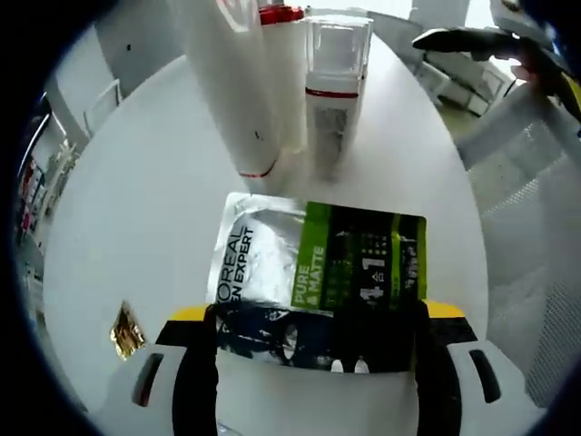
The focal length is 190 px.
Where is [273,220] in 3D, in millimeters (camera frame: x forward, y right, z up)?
(137, -26, 2)

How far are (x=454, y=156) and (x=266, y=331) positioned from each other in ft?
0.84

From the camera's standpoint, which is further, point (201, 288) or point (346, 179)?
point (346, 179)

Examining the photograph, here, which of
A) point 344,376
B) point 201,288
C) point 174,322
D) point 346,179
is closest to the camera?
point 174,322

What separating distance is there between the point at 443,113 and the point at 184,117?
6.553ft

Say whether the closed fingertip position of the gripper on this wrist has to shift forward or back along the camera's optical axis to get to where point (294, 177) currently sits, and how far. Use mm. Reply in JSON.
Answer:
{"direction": "forward", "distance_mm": 31}

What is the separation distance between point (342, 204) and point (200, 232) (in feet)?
0.38

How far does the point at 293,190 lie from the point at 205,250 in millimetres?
84

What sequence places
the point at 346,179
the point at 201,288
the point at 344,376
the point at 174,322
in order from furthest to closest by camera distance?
the point at 346,179 > the point at 201,288 > the point at 344,376 > the point at 174,322

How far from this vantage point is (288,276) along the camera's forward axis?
0.394 ft

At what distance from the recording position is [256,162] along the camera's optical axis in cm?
10.9

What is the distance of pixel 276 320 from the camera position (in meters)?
0.11

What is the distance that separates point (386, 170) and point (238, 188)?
0.13 meters

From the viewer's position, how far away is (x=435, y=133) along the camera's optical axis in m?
0.19

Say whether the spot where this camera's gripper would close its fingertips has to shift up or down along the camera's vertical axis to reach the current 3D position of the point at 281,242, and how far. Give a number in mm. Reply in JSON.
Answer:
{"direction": "up", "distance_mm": 37}

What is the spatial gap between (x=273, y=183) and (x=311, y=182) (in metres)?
0.03

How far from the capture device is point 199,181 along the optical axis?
160 millimetres

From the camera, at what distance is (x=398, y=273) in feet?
0.39

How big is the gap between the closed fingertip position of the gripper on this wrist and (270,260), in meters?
0.04

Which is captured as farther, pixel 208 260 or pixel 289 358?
pixel 208 260

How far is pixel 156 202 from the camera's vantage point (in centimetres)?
15.4

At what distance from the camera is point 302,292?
116 mm

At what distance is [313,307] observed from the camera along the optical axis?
0.367 ft

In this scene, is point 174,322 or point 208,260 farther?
point 208,260

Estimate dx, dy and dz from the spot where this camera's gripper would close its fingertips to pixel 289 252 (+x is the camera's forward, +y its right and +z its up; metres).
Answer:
(0.002, -0.011, 0.031)

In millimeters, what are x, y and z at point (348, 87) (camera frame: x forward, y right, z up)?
(76, 19, 66)

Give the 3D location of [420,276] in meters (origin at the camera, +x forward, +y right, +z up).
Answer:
(0.119, 0.080, -0.038)
